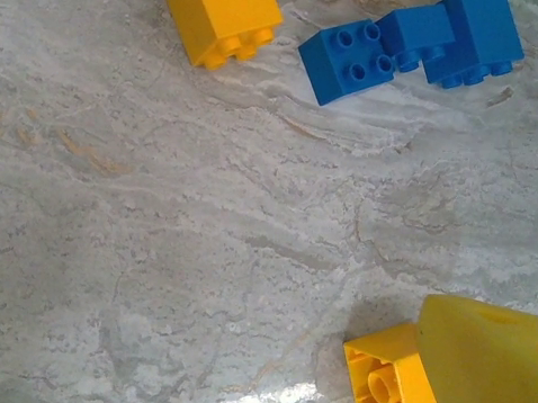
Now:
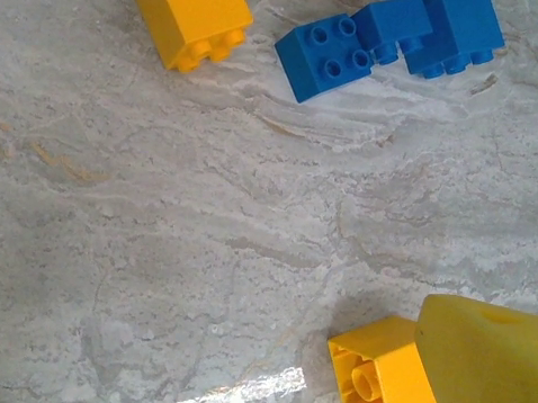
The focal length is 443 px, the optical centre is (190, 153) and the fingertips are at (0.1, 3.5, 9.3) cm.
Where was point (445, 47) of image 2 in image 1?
[465, 57]
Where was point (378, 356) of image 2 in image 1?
[397, 360]
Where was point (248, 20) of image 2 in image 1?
[278, 20]
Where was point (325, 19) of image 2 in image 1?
[350, 24]
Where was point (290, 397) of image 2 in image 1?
[305, 400]
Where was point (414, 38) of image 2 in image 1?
[437, 46]
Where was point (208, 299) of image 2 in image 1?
[227, 297]
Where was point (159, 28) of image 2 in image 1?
[188, 24]
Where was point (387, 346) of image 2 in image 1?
[405, 350]
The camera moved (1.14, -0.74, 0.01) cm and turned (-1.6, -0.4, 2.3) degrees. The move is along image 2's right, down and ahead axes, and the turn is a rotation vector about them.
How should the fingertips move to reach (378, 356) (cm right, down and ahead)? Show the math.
In image 1: (397, 360)
Lens distortion: small
With the camera's turn undone = (397, 360) rotated by (1.6, 0.4, -2.3) degrees = (406, 337)
Parallax in x = 406 − 378 = 28 px
Pixels from centre = 406 − 190 = 216 px
Depth = (focal length × move right − pixels from centre × move ahead) ÷ parallax = (443 × 1.14 − 216 × 0.01) ÷ 28 = (505.02 − 2.16) ÷ 28 = 502.86 ÷ 28 = 18.0 cm
Right of the camera ≈ 7.7 cm
Down from the camera ≈ 8.4 cm
From the fingertips = (right, down, depth) − fingertips = (7.7, 8.4, 18.0) − (0.1, 3.5, 9.3) = (7.6, 4.9, 8.7) cm
Between the fingers? no
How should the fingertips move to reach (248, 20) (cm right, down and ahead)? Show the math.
In image 1: (278, 20)
Lens distortion: small
With the camera's turn undone = (278, 20) rotated by (1.6, 0.4, -2.3) degrees = (276, 3)
Parallax in x = 276 − 248 = 28 px
Pixels from centre = 276 − 190 = 86 px
Depth = (focal length × move right − pixels from centre × move ahead) ÷ parallax = (443 × 1.14 − 86 × 0.01) ÷ 28 = (505.02 − 0.86) ÷ 28 = 504.16 ÷ 28 = 18.0 cm
Right of the camera = (x − centre x) × depth ÷ focal length = (248 − 190) × 18.0 ÷ 443 = 2.4 cm
Down from the camera = (y − centre y) × depth ÷ focal length = (20 − 153) × 18.0 ÷ 443 = -5.4 cm
From the fingertips = (right, down, depth) − fingertips = (2.4, -5.4, 18.0) − (0.1, 3.5, 9.3) = (2.3, -8.9, 8.7) cm
Between the fingers? no
